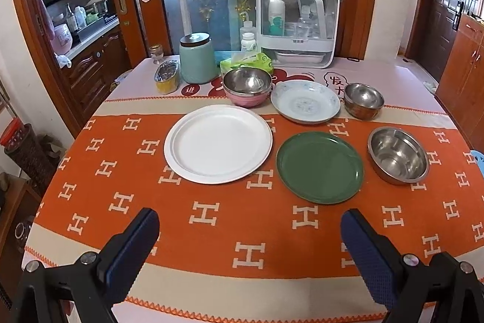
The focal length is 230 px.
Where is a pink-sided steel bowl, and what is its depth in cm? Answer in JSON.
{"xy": [247, 87], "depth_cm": 57.4}
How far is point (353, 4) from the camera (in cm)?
64.1
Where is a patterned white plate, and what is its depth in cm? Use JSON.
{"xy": [305, 100], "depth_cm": 58.0}
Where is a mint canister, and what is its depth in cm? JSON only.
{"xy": [198, 58], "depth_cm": 60.4}
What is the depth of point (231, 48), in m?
0.853
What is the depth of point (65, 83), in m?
1.026
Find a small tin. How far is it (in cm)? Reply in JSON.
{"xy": [167, 76], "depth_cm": 62.3}
